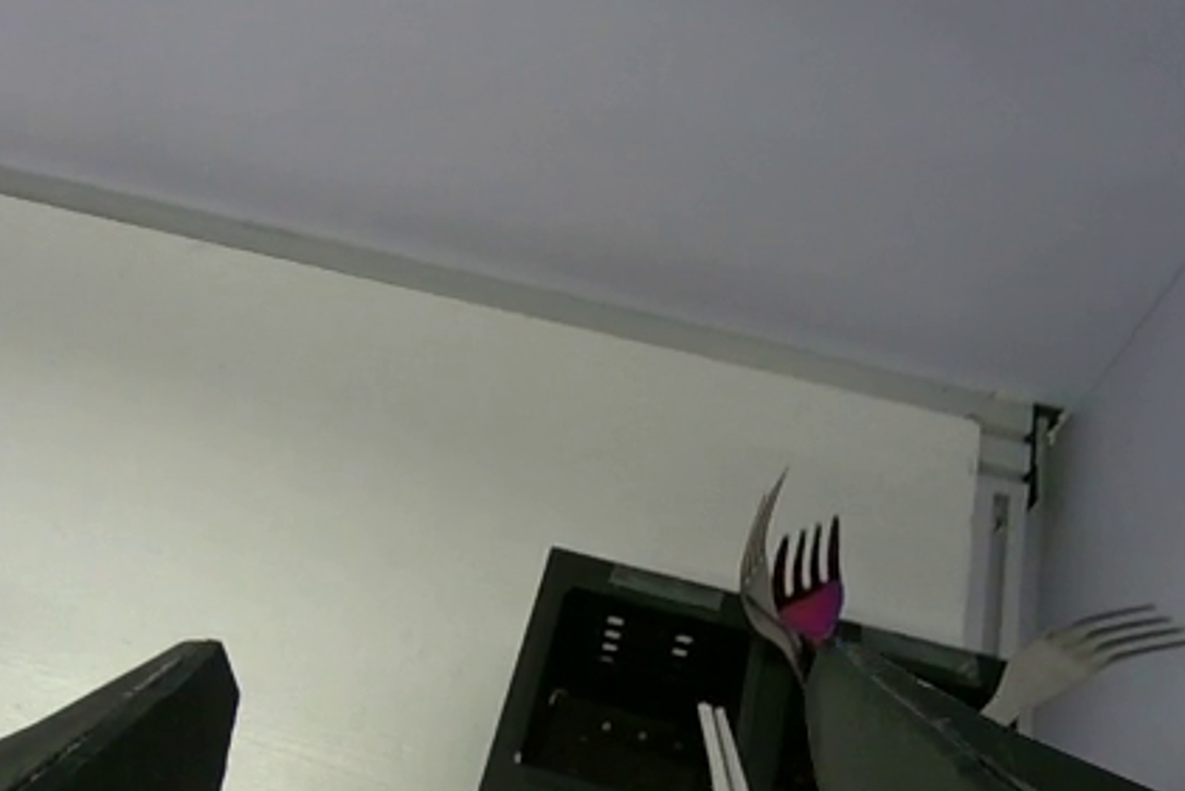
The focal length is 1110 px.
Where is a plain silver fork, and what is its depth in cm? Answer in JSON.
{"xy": [1065, 657], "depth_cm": 38.7}
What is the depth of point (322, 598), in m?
0.58
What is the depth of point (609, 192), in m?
0.62
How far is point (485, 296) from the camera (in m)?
0.69
